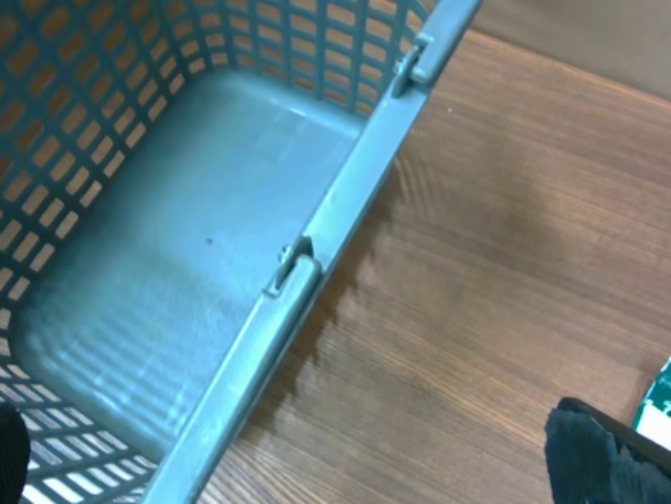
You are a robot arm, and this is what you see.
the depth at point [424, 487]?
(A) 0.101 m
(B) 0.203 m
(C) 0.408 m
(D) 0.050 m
(C) 0.408 m
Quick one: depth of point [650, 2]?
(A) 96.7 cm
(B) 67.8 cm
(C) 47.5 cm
(C) 47.5 cm
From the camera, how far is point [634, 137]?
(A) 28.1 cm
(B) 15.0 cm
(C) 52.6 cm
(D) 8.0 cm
(C) 52.6 cm
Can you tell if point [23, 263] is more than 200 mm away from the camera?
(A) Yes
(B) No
(A) Yes
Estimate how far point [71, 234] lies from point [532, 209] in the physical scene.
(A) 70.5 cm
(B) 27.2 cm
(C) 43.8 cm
(C) 43.8 cm
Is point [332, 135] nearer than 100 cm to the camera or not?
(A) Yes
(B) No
(A) Yes
